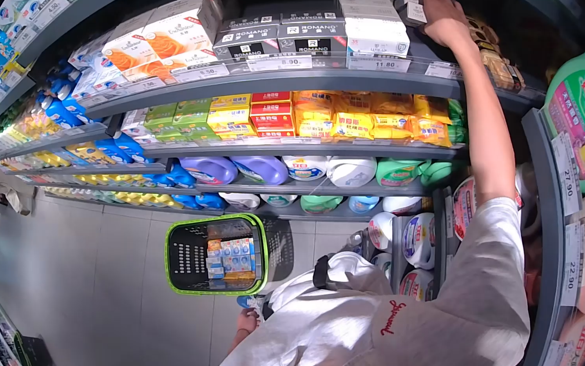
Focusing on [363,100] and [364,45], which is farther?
[363,100]

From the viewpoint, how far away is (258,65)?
347mm

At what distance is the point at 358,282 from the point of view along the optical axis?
1.539 feet

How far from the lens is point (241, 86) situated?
1.611 ft

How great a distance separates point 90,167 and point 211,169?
2.115 feet

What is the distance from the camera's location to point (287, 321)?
372 millimetres

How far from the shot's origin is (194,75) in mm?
365

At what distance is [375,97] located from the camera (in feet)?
1.791

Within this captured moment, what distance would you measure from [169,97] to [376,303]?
63.3 centimetres

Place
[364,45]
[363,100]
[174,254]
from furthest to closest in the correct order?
[174,254] → [363,100] → [364,45]

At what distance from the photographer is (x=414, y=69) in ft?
1.116

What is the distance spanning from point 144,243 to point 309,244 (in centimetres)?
117.8

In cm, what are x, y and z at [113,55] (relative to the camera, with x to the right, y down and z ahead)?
(-29.9, -22.4, 28.6)

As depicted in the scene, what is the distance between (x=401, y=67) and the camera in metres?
0.327

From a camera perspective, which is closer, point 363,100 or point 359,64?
point 359,64

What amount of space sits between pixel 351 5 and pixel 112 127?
26.12 inches

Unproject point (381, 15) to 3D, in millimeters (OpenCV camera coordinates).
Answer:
(155, -266, 302)

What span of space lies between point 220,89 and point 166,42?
23.2 centimetres

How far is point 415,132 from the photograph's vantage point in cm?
53.0

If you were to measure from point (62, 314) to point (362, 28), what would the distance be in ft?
8.852

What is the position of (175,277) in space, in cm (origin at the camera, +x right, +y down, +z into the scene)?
(-57.5, 48.3, 104.1)

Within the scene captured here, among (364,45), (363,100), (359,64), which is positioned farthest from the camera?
(363,100)
